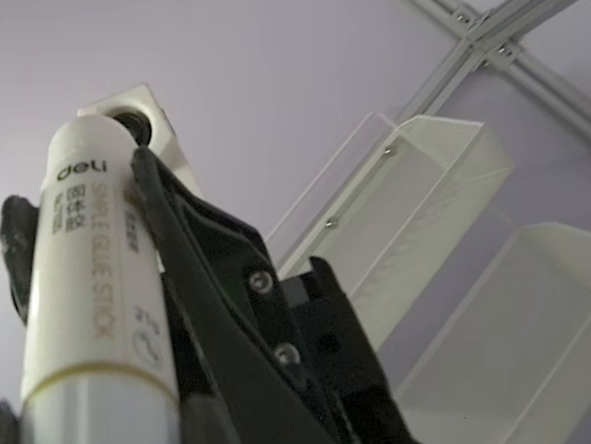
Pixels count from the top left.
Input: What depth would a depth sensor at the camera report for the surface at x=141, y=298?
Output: 10.5 centimeters.
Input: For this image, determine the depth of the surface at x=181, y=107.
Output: 82.6 centimeters.
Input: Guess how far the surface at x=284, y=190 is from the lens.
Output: 84.4 centimeters.
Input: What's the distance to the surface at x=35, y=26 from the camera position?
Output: 79.1 centimeters.
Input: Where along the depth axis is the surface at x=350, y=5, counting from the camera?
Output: 88.8 centimeters.
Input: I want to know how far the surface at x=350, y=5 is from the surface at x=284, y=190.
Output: 26.2 centimeters.
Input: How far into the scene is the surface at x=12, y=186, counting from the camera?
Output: 77.0 centimeters.
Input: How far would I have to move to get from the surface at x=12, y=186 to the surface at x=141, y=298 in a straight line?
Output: 75.2 centimeters.
